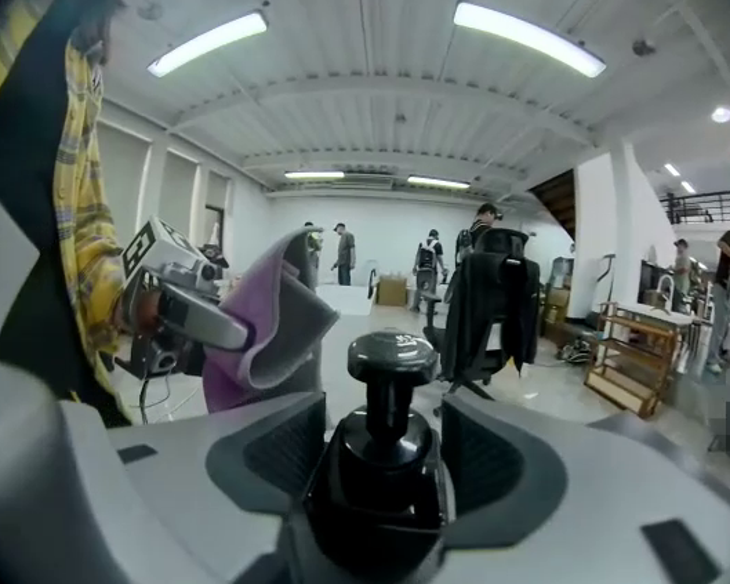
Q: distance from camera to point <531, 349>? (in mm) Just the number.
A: 1004
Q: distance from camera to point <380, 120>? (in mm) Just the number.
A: 2389
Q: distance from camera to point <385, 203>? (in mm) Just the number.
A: 4682
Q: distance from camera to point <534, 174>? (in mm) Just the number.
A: 2626
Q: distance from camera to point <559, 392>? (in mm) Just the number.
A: 1227
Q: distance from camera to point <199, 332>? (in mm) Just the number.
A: 136
